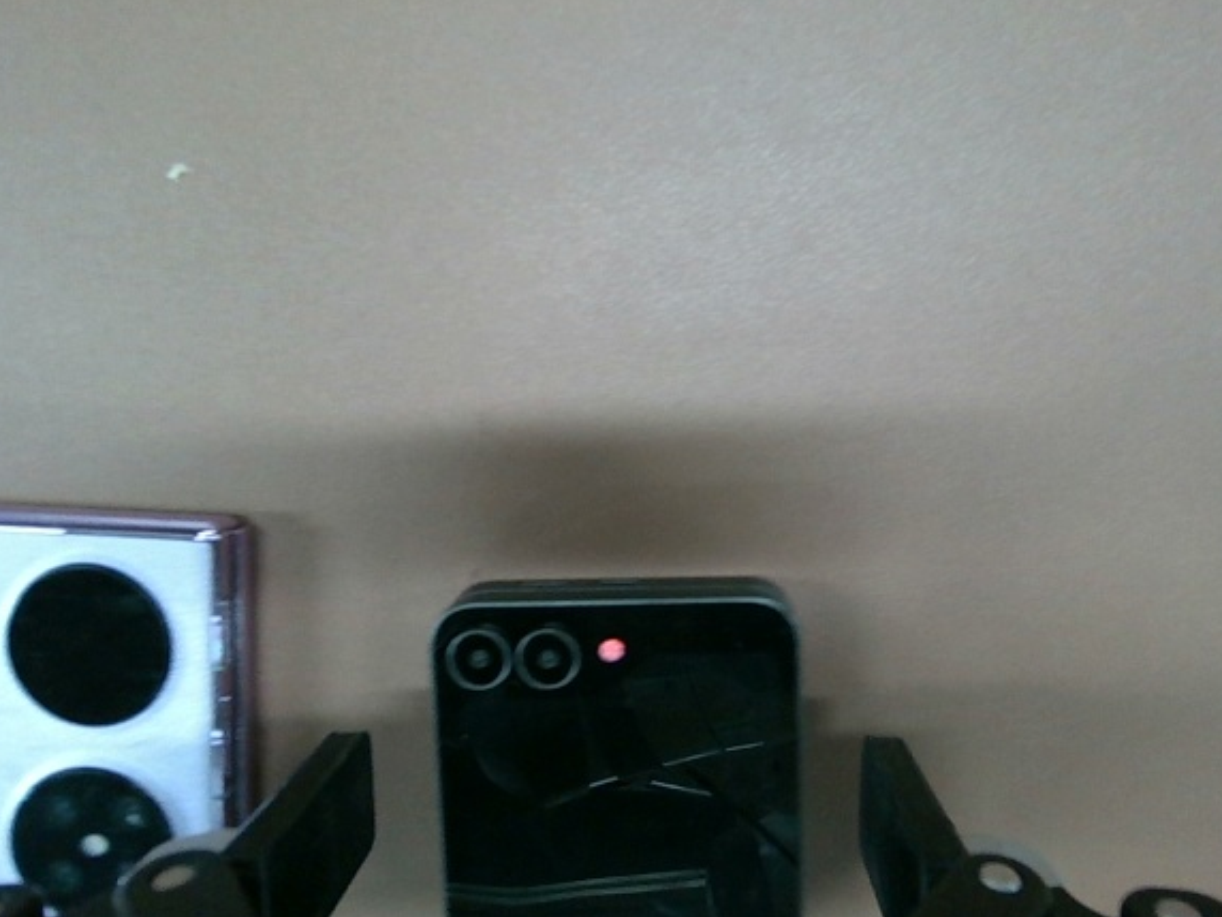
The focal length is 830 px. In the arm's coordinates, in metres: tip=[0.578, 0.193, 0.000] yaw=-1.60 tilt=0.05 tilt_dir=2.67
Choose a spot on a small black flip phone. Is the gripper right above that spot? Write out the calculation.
Small black flip phone: pixel (622, 742)
Where the gripper would land: (619, 754)
Offset right in the picture ≈ 0.001 m
Offset up in the picture ≈ 0.004 m
Picture right, in the arm's axes = (cos(yaw), sin(yaw)) = (cos(-1.60), sin(-1.60)) = (-0.029, -1.000)
Picture up, in the arm's axes = (-sin(yaw), cos(yaw)) = (1.000, -0.029)
Move = offset right × picture right + offset up × picture up = 0.001 × (-0.029, -1.000) + 0.004 × (1.000, -0.029) = (0.004, -0.001) m
New position = tip + move = (0.578, 0.193) + (0.004, -0.001) = (0.582, 0.192) m
Distance to move = √(0.004² + (-0.001)²) = 0.004 m
Lined up (within 0.02 m)? 0.004 < 0.02, so yes
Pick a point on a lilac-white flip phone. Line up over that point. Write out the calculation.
Lilac-white flip phone: pixel (101, 729)
Where the gripper would land: (619, 754)
Offset right in the picture ≈ -0.099 m
Offset up in the picture ≈ 0.009 m
Picture right, in the arm's axes = (cos(yaw), sin(yaw)) = (cos(-1.60), sin(-1.60)) = (-0.029, -1.000)
Picture up, in the arm's axes = (-sin(yaw), cos(yaw)) = (1.000, -0.029)
Move = offset right × picture right + offset up × picture up = -0.099 × (-0.029, -1.000) + 0.009 × (1.000, -0.029) = (0.012, 0.099) m
New position = tip + move = (0.578, 0.193) + (0.012, 0.099) = (0.590, 0.292) m
Distance to move = √(0.012² + 0.099²) = 0.100 m
Lined up to begin with (within 0.02 m)? 0.100 ≥ 0.02, so no
